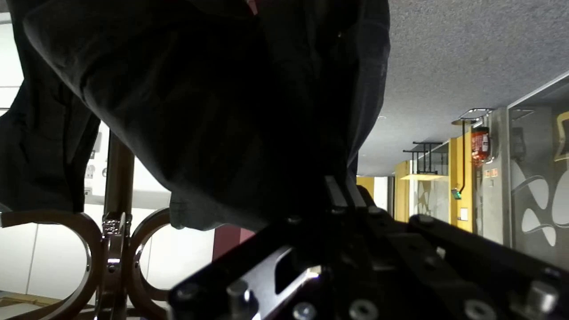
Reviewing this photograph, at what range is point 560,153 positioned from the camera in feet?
11.416

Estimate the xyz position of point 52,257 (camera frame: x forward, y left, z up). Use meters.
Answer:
(3.210, 2.396, -1.029)

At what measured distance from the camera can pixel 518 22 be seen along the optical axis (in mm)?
2357

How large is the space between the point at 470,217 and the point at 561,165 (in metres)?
1.778

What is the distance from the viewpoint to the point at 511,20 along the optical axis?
2.324 meters

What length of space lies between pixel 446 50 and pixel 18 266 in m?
4.830

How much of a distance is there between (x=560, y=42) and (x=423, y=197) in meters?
6.628

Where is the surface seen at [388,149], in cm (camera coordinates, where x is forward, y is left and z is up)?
(825.7, -295.4, 28.5)

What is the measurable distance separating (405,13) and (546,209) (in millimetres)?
3052

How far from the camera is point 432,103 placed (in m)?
4.340

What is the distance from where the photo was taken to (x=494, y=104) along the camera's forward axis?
4.221 metres

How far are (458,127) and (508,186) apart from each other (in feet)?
5.289

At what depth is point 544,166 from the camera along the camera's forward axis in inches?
145.88

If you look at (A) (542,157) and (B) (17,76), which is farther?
(A) (542,157)

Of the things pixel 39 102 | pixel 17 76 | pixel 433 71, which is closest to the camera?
pixel 39 102

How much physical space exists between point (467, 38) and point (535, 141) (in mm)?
2258

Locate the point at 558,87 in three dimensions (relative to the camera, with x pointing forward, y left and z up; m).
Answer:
(3.449, -3.154, 0.819)

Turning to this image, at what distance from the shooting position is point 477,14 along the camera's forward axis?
7.459 feet

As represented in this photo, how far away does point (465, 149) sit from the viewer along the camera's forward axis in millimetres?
5281

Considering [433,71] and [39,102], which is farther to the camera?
[433,71]

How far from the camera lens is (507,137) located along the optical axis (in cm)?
429.0

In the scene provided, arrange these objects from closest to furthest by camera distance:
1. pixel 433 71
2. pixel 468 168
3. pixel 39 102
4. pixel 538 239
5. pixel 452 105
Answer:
1. pixel 39 102
2. pixel 433 71
3. pixel 538 239
4. pixel 452 105
5. pixel 468 168

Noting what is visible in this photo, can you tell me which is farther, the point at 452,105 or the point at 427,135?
the point at 427,135
